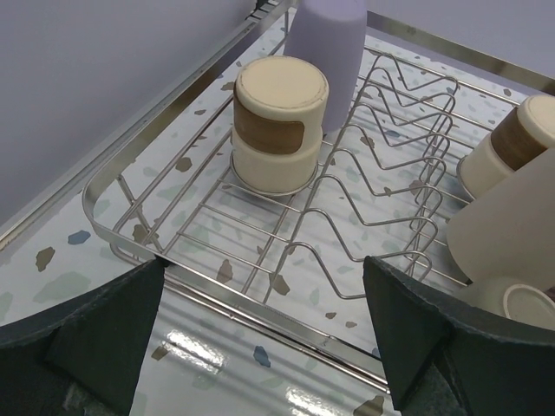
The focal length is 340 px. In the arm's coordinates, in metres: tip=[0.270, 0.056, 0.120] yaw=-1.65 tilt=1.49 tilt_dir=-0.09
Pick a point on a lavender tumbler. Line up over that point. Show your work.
Lavender tumbler: at (328, 28)
Where the gripper would land: (246, 339)
Offset right in the picture ~ 0.039 m
Offset up in the picture ~ 0.186 m
Picture right, in the arm's axes = (cos(yaw), sin(yaw)) = (cos(-1.65), sin(-1.65)) = (-0.079, -0.997)
Picture up, in the arm's axes = (-sin(yaw), cos(yaw)) = (0.997, -0.079)
Move = offset right * picture right + offset up * picture up = 0.039 * (-0.079, -0.997) + 0.186 * (0.997, -0.079) = (0.182, -0.054) m
Goal = tip + move = (0.270, 0.056) + (0.182, -0.054) = (0.452, 0.002) m
Length of the move = sqrt(0.182**2 + (-0.054)**2) = 0.190 m
Lined up to begin with (within 0.02 m)? 0.190 >= 0.02, so no
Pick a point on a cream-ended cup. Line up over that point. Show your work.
Cream-ended cup: at (280, 94)
Where the gripper would land: (246, 339)
Offset right in the picture ~ 0.004 m
Offset up in the picture ~ 0.108 m
Picture right, in the arm's axes = (cos(yaw), sin(yaw)) = (cos(-1.65), sin(-1.65)) = (-0.079, -0.997)
Picture up, in the arm's axes = (-sin(yaw), cos(yaw)) = (0.997, -0.079)
Move = offset right * picture right + offset up * picture up = 0.004 * (-0.079, -0.997) + 0.108 * (0.997, -0.079) = (0.107, -0.013) m
Goal = tip + move = (0.270, 0.056) + (0.107, -0.013) = (0.377, 0.043) m
Length of the move = sqrt(0.107**2 + (-0.013)**2) = 0.108 m
Lined up to begin with (within 0.02 m)? 0.108 >= 0.02, so no
